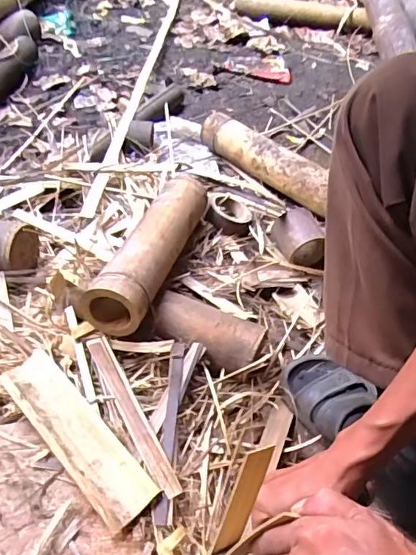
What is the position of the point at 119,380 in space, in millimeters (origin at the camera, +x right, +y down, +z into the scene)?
(-110, 129, 600)

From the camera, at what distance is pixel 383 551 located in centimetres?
26.9

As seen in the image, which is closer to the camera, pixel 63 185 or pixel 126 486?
pixel 126 486

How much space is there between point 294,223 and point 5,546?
0.588 meters

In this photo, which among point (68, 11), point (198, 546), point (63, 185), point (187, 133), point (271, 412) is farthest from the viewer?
point (68, 11)

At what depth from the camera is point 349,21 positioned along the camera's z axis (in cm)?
154.0

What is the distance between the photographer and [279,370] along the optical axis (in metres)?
0.691

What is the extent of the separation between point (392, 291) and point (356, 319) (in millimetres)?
68

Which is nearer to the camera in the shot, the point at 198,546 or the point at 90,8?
the point at 198,546

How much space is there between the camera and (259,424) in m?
0.637

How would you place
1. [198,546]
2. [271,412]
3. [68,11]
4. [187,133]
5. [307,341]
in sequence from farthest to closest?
[68,11] → [187,133] → [307,341] → [271,412] → [198,546]

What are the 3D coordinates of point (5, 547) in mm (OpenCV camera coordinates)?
(-203, 271, 476)

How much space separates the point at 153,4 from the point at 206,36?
0.302 meters

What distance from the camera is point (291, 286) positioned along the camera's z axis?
0.795m

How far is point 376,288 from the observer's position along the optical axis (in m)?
0.438

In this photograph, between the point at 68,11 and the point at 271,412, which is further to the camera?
the point at 68,11

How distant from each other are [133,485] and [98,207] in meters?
0.535

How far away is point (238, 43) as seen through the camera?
59.05 inches

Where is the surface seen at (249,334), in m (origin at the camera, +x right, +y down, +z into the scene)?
(0.057, 0.079, 0.653)

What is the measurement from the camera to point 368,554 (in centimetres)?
26.8

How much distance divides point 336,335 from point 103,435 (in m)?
0.284

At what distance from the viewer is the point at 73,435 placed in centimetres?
54.0

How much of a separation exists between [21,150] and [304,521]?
38.27 inches
